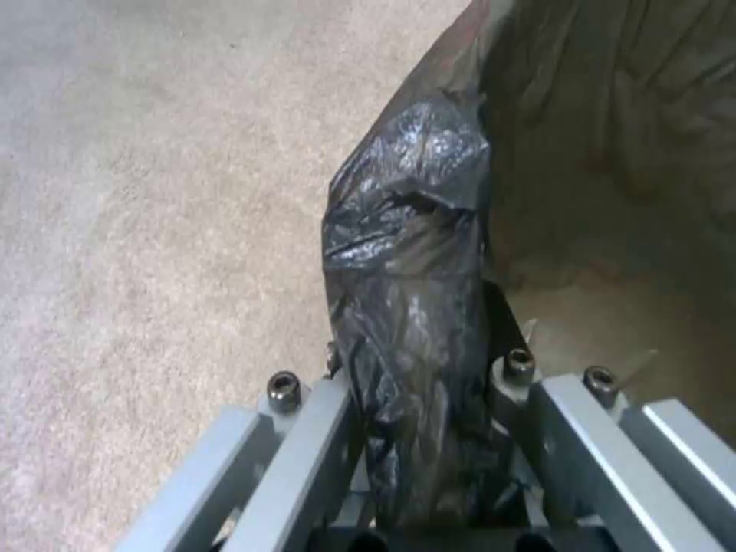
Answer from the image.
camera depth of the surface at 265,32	18.1 in
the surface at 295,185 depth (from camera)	14.8 in
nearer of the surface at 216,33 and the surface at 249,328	the surface at 249,328
